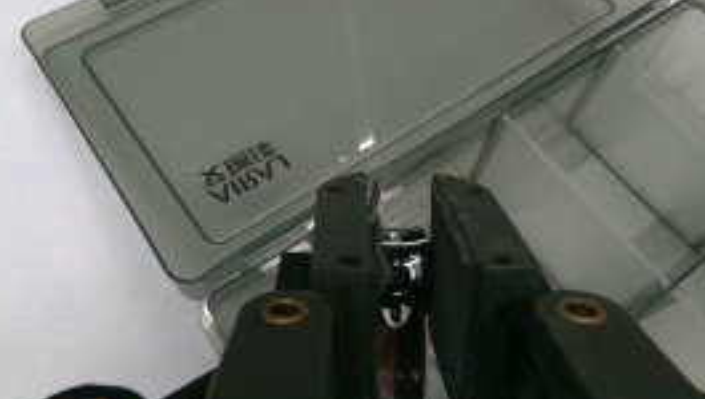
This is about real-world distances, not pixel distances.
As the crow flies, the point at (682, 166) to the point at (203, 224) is 148 mm.
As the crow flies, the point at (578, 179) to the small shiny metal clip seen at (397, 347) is 134 mm.
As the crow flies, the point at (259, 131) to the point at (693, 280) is 152 mm.
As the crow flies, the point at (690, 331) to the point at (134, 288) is 157 mm.
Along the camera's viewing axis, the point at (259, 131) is 197 mm out.
